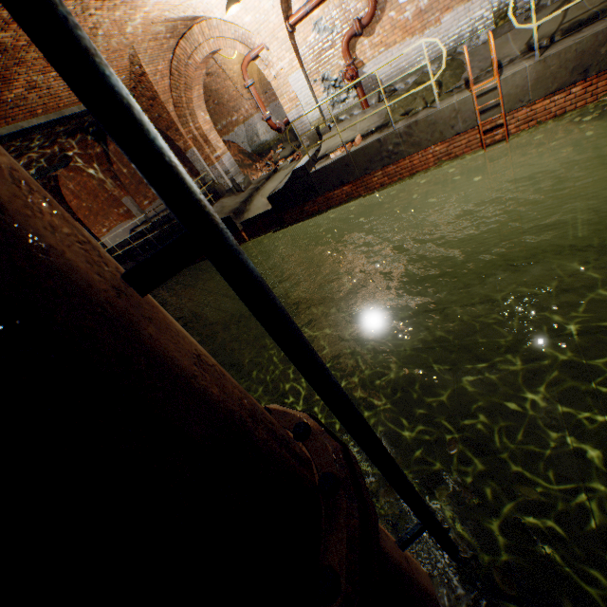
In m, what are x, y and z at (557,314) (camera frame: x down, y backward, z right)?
(0.26, -7.24, 6.05)

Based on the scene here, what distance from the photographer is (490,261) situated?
853 cm

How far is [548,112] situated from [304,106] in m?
6.27

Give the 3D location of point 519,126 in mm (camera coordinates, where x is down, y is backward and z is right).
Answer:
(-3795, -6512, 4629)

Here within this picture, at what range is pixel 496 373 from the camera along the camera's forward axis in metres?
7.20

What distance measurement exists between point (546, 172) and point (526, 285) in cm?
275

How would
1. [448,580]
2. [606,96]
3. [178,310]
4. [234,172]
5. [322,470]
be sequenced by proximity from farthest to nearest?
[178,310] → [234,172] → [606,96] → [448,580] → [322,470]

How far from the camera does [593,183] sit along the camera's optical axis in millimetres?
6781

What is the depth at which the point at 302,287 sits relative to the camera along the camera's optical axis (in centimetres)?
1207

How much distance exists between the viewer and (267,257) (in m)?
11.5

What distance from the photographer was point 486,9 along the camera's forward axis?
7.02 meters

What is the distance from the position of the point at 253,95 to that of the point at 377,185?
5.10 meters

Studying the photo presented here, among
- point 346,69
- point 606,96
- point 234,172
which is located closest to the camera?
point 606,96

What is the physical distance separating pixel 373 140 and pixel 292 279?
18.9 feet

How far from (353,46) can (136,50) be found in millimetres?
5855

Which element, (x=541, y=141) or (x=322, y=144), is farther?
(x=322, y=144)

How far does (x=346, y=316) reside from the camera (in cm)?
1081

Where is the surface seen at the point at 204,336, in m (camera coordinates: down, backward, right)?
(1.65, -15.30, -5.00)

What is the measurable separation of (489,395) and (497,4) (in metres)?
8.81

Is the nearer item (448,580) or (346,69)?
(448,580)

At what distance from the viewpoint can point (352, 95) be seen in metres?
8.95

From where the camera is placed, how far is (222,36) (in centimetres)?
886
